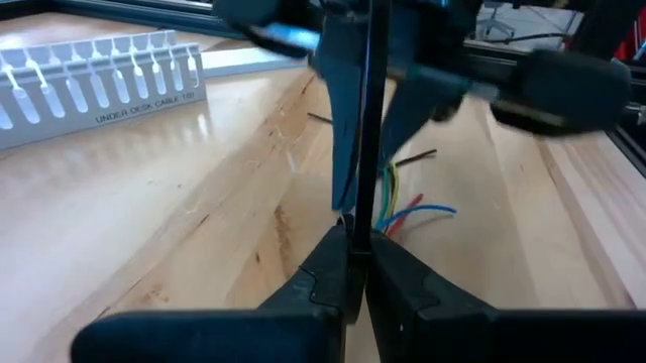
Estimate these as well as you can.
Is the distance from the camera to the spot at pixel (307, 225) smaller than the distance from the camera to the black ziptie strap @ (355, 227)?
no
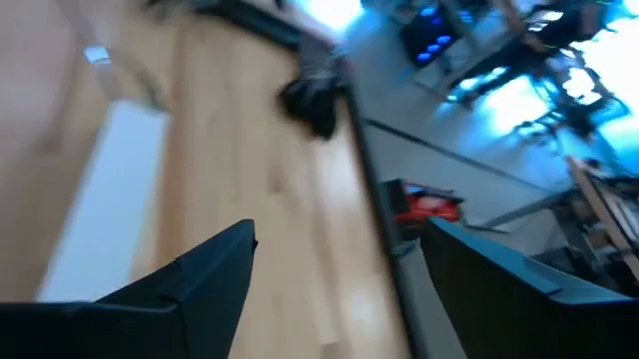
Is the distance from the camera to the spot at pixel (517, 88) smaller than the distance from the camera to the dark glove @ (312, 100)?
no
